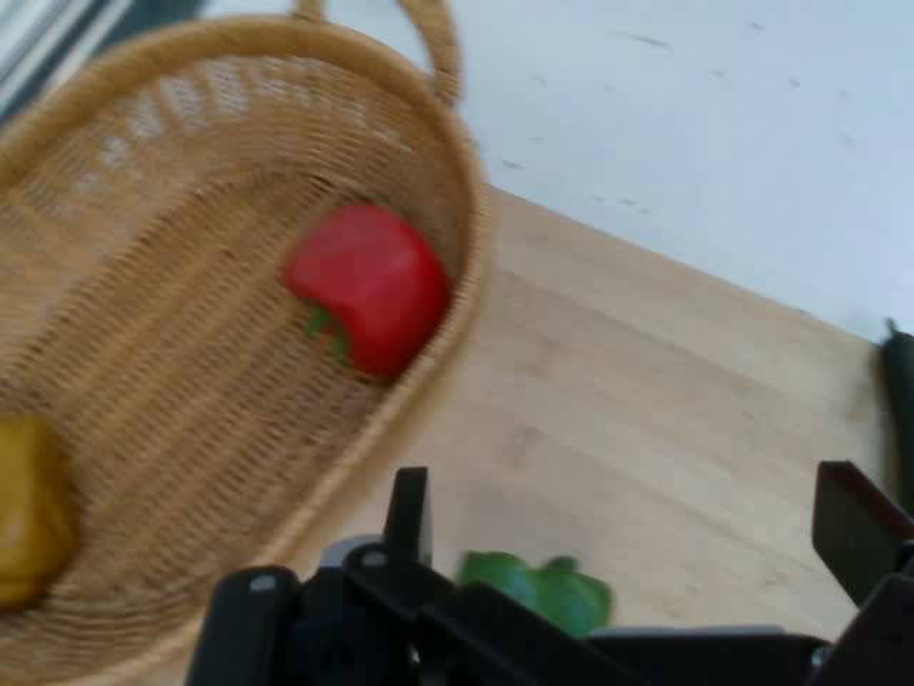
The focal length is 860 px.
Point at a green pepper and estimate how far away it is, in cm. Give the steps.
Position in the image: (543, 589)
Endpoints: (470, 551), (610, 614)
Span in the image = √((610 - 470)² + (614 - 551)²) = 154 px
Real span ≈ 5.8 cm
Distance from the camera = focal length × real span / span in the image = 860 × 5.8 / 154 = 32.4 cm
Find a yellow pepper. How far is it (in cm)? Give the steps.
Position in the image: (29, 506)
Endpoints: (39, 419), (39, 595)
Span in the image = 595 - 419 = 176 px
Real span ≈ 8.1 cm
Distance from the camera = focal length × real span / span in the image = 860 × 8.1 / 176 = 39.6 cm
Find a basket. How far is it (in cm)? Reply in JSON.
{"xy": [457, 215], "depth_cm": 41.6}
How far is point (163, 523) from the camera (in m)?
0.41
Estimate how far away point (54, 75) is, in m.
0.65
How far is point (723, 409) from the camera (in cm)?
39.9
